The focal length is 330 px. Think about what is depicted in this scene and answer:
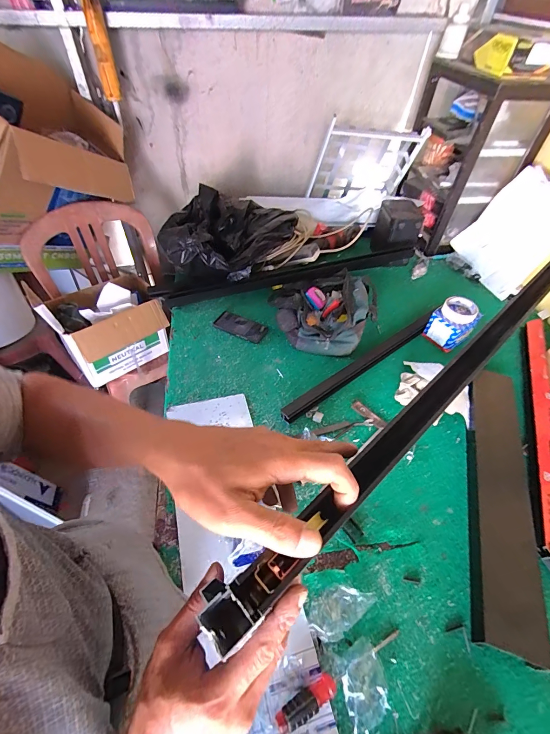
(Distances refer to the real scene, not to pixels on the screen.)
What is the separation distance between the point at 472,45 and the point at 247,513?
1511mm

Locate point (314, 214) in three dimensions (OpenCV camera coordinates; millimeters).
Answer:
(160, -617, 1350)

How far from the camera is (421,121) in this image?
1.293 m

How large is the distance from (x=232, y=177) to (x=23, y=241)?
804mm

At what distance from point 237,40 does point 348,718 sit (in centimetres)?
168.1

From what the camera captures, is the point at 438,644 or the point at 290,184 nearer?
the point at 438,644

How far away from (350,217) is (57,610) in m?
1.419

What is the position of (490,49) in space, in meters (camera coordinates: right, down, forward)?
(0.631, -0.931, 0.994)

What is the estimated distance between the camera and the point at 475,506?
2.331ft

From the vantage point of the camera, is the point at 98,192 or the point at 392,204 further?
the point at 392,204

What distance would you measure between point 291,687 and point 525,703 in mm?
365

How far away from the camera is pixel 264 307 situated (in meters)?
1.068

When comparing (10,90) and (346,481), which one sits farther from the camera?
(10,90)

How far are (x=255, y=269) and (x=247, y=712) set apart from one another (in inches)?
44.03

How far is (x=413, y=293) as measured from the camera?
1.182m

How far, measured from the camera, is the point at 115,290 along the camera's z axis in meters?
1.051

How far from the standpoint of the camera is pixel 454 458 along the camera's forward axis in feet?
2.549

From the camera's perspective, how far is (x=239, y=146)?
1273 mm

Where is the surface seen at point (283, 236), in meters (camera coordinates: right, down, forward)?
(0.027, -0.452, 1.158)

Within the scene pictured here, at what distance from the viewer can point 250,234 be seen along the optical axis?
1.114 metres

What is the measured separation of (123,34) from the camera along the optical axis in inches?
37.32

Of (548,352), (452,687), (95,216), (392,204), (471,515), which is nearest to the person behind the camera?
(452,687)

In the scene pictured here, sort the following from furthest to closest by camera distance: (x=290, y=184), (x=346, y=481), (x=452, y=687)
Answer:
(x=290, y=184) > (x=452, y=687) > (x=346, y=481)
